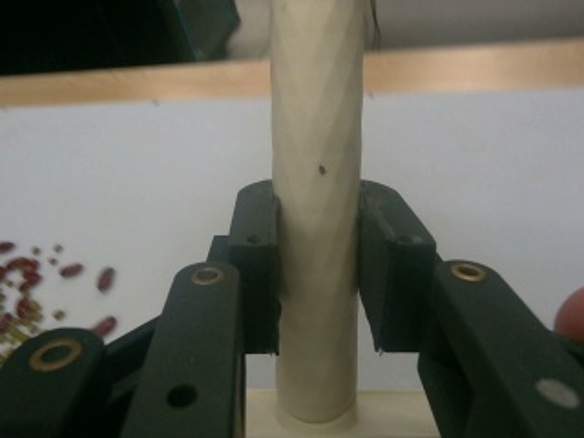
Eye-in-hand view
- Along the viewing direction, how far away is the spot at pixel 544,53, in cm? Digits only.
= 34.1
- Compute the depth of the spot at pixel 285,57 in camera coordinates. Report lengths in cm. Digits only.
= 8.5
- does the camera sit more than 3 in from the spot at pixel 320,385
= Yes.
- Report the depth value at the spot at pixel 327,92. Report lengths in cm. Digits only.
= 8.3
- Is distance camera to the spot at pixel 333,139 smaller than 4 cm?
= No.
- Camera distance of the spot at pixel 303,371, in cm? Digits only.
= 9.3
